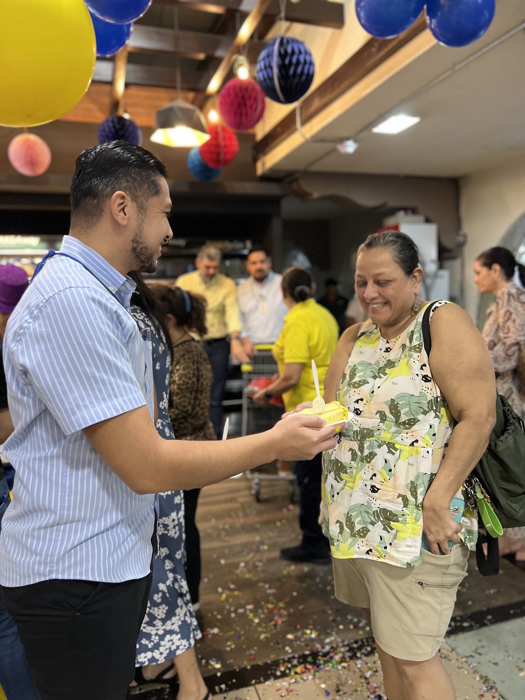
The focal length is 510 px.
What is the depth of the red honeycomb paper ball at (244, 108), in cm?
302.1
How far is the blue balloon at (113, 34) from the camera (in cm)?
248.2
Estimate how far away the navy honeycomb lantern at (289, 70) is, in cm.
253.3
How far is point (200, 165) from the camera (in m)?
4.39
